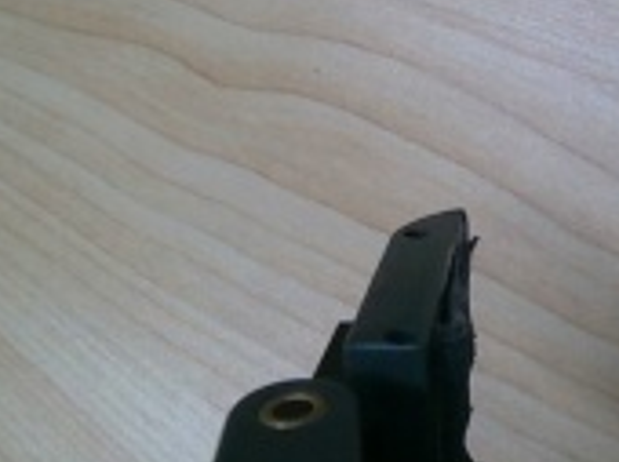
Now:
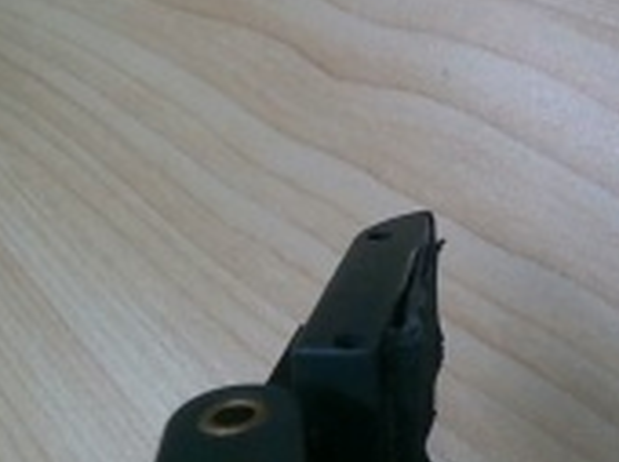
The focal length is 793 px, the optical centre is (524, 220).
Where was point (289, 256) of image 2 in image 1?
[199, 259]
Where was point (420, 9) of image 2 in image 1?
[289, 10]
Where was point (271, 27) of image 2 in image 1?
[154, 40]
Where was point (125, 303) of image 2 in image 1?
[58, 318]
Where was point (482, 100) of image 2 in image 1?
[353, 94]
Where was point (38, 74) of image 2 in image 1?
out of view
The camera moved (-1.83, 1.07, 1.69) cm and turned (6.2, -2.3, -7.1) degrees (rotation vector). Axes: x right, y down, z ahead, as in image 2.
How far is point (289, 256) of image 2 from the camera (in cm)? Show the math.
Same point in image 1: (199, 259)
Lens distortion: small
Without the rotation = (199, 259) rotated by (-6.2, 2.3, 7.1) degrees = (225, 306)
Disparity in x = 225 - 289 = -64 px
Pixels from centre = 225 - 524 = -299 px
Depth = (focal length * move right - pixels from centre * move ahead) / disparity = (793 * (-1.83) - (-299) * 1.69) / (-64) = (-1451.19 - (-505.31)) / (-64) = -945.88 / (-64) = 14.8 cm
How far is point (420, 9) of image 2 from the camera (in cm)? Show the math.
Same point in image 1: (289, 10)
Lens distortion: small
Without the rotation = (289, 10) rotated by (-6.2, 2.3, 7.1) degrees = (350, 77)
Disparity in x = 350 - 420 = -70 px
Pixels from centre = 350 - 524 = -174 px
Depth = (focal length * move right - pixels from centre * move ahead) / disparity = (793 * (-1.83) - (-174) * 1.69) / (-70) = (-1451.19 - (-294.06)) / (-70) = -1157.13 / (-70) = 16.5 cm
